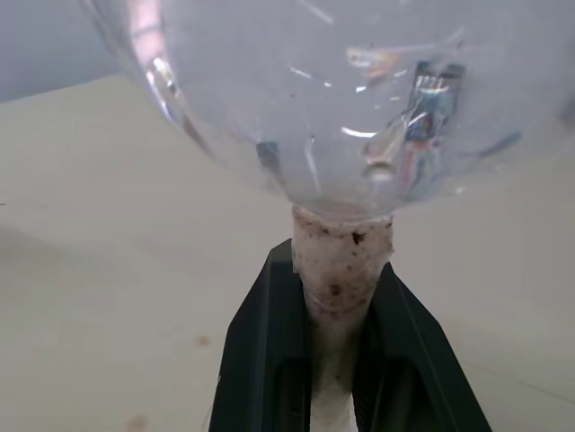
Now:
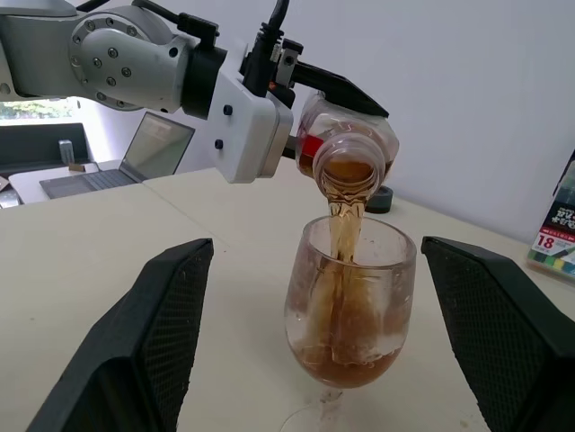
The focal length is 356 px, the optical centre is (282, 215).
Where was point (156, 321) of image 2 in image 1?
on the gripper
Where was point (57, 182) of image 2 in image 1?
out of view
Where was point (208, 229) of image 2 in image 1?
out of view
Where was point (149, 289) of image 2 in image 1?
on the gripper
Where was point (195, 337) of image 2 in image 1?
on the gripper
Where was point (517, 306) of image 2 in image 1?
on the gripper
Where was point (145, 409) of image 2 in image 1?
on the gripper
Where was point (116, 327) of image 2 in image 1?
on the gripper
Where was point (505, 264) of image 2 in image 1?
on the gripper
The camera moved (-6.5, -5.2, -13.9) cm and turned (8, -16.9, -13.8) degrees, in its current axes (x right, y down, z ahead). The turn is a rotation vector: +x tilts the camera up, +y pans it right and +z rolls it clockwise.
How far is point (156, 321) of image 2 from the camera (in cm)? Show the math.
Same point in image 1: it moves with the camera, so can't triangulate
Estimated depth ≈ 6.3 cm
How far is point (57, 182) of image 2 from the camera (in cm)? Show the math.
Same point in image 1: out of view, so can't triangulate
Estimated depth ≈ 88.6 cm
